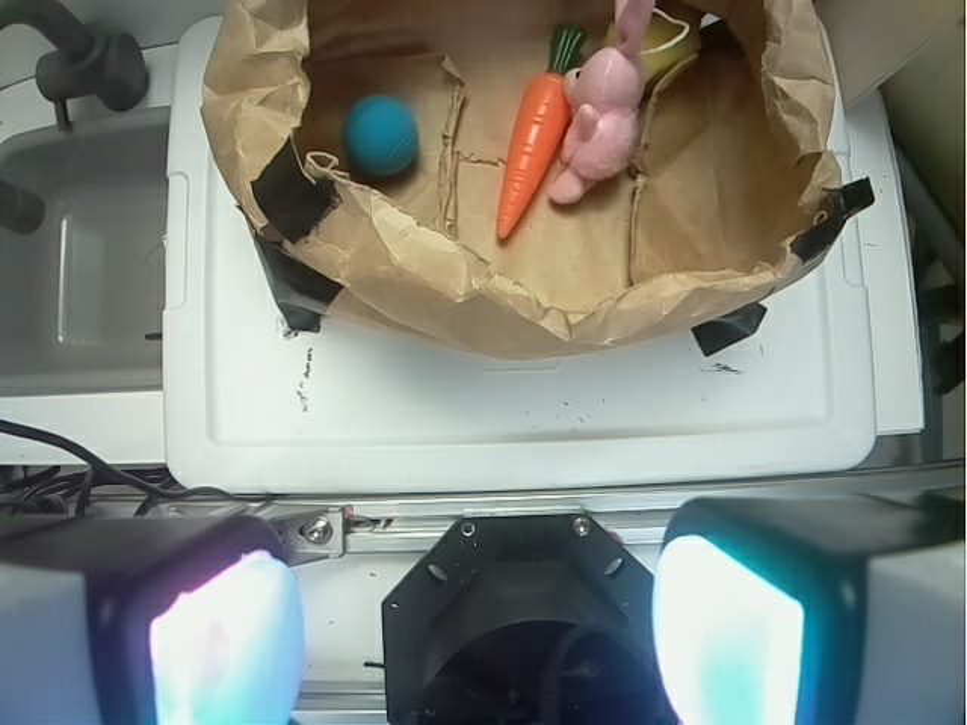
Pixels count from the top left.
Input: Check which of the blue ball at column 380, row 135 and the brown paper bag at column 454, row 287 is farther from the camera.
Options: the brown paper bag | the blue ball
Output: the blue ball
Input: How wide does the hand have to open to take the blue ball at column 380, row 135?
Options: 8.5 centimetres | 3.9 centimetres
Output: 3.9 centimetres
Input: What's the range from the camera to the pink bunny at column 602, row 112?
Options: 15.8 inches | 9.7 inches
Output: 9.7 inches
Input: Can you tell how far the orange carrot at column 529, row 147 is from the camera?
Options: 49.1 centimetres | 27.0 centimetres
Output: 27.0 centimetres
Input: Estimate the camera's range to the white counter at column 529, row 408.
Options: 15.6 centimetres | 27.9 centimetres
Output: 27.9 centimetres
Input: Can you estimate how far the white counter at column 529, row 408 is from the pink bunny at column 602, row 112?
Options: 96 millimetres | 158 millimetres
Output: 158 millimetres
